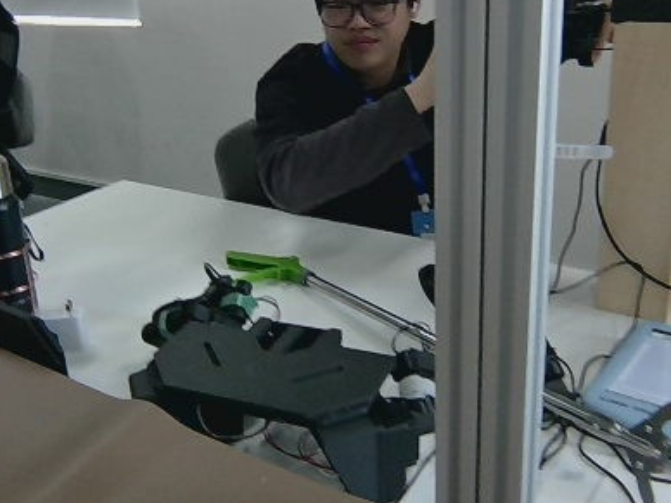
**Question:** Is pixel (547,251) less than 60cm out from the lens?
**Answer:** yes

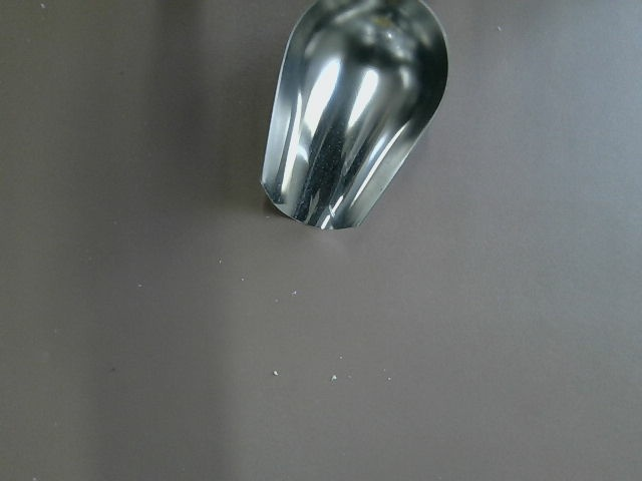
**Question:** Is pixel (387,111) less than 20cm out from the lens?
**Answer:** no

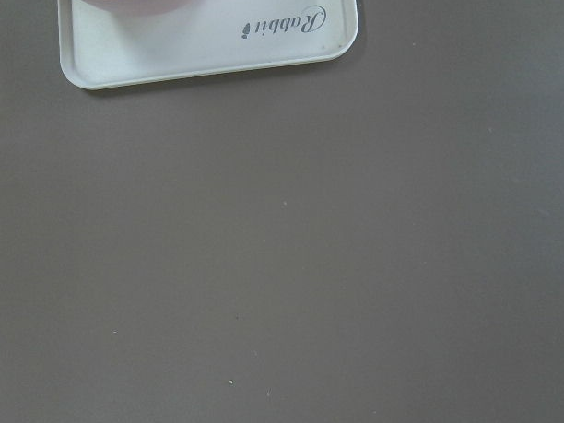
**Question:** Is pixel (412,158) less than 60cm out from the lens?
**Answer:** yes

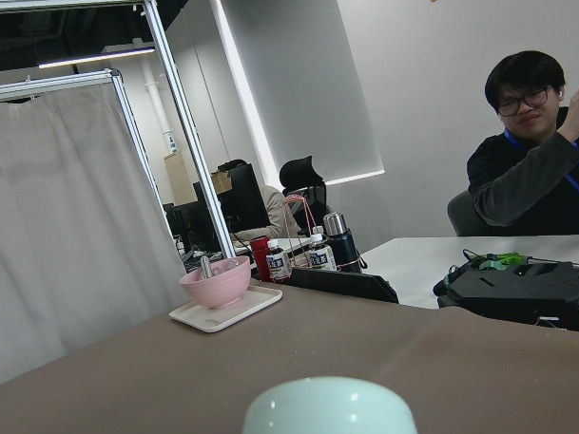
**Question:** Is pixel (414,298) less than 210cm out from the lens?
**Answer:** yes

